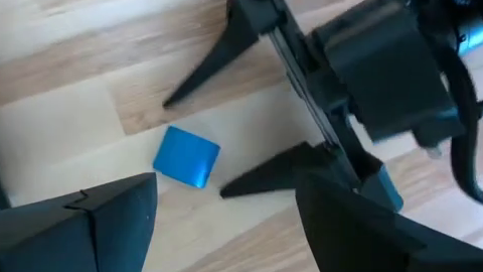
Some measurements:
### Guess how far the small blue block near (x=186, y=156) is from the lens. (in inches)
8.3 inches

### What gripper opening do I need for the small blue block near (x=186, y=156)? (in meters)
0.038 meters

